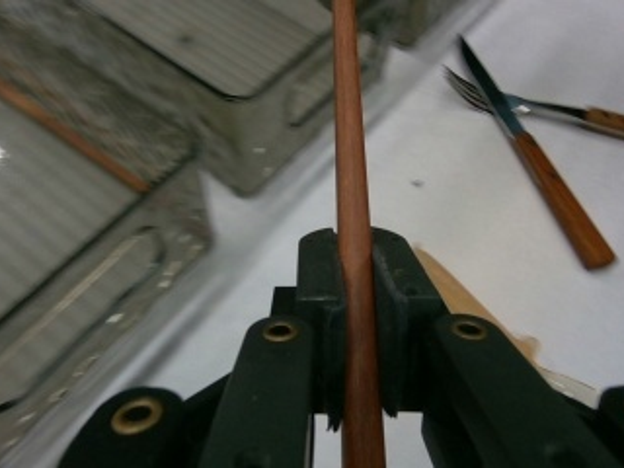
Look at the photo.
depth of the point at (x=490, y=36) 34.2 cm.
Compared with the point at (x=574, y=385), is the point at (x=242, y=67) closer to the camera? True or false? False.
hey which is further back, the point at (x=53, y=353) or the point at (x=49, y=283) The point at (x=53, y=353).
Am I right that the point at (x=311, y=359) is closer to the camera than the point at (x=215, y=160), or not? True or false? True.
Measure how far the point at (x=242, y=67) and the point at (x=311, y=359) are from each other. 27.7 cm.
